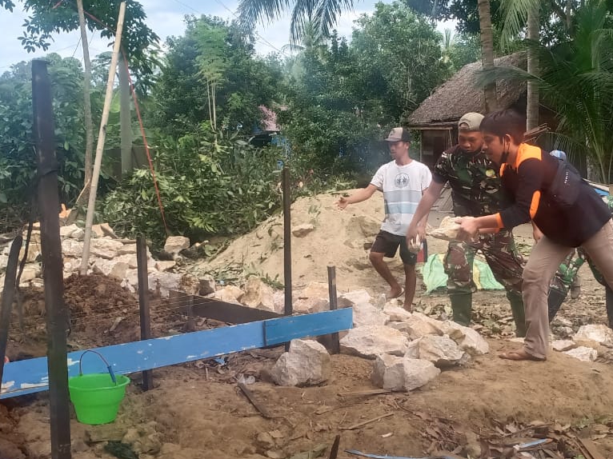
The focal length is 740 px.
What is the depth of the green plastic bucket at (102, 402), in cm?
362.5
